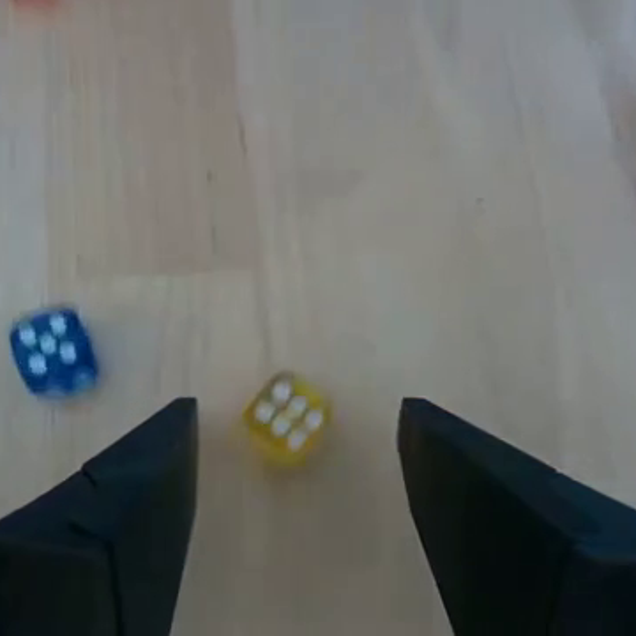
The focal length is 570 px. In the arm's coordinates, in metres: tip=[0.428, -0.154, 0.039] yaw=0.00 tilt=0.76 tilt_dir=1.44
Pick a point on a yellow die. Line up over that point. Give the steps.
Yellow die: pixel (285, 419)
Where the gripper would land: (289, 427)
Offset right in the picture ≈ -0.001 m
Offset up in the picture ≈ 0.002 m
Picture right, in the arm's axes = (cos(yaw), sin(yaw)) = (cos(0.00), sin(0.00)) = (1.000, 0.000)
Picture up, in the arm's axes = (-sin(yaw), cos(yaw)) = (0.000, 1.000)
Move = offset right * picture right + offset up * picture up = -0.001 * (1.000, 0.000) + 0.002 * (0.000, 1.000) = (-0.001, 0.002) m
Goal = tip + move = (0.428, -0.154) + (-0.001, 0.002) = (0.427, -0.152) m
Distance to move = sqrt((-0.001)^2 + 0.002^2) = 0.002 m
Already lined up (within 0.02 m)? 0.002 < 0.02, so yes
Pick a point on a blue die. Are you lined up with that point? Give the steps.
Blue die: pixel (52, 350)
Where the gripper would land: (289, 427)
Offset right in the picture ≈ -0.047 m
Offset up in the picture ≈ 0.014 m
Picture right, in the arm's axes = (cos(yaw), sin(yaw)) = (cos(0.00), sin(0.00)) = (1.000, 0.000)
Picture up, in the arm's axes = (-sin(yaw), cos(yaw)) = (0.000, 1.000)
Move = offset right * picture right + offset up * picture up = -0.047 * (1.000, 0.000) + 0.014 * (0.000, 1.000) = (-0.047, 0.014) m
Goal = tip + move = (0.428, -0.154) + (-0.047, 0.014) = (0.381, -0.140) m
Distance to move = sqrt((-0.047)^2 + 0.014^2) = 0.049 m
Lined up (within 0.02 m)? 0.049 >= 0.02, so no
